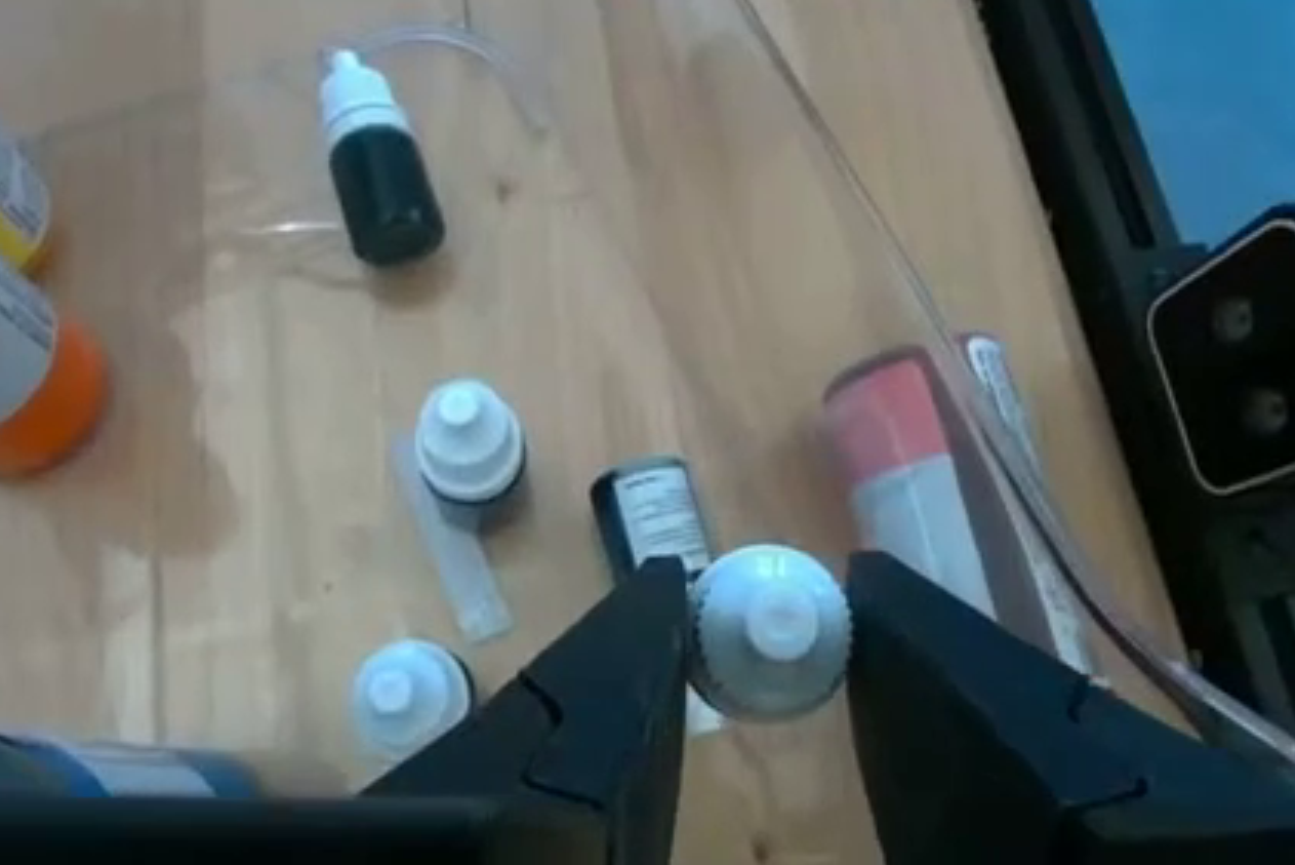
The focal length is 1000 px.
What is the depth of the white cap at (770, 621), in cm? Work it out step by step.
Physical size ≈ 1.6 cm
Endpoints: (770, 546), (770, 718)
Size in the image = 718 - 546 = 172 px
Depth = focal length · physical size / size in the image = 1000 · 1.6 / 172 = 9.3 cm
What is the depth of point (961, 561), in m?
0.171
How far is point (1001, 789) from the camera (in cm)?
6.5
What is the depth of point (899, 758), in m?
0.085
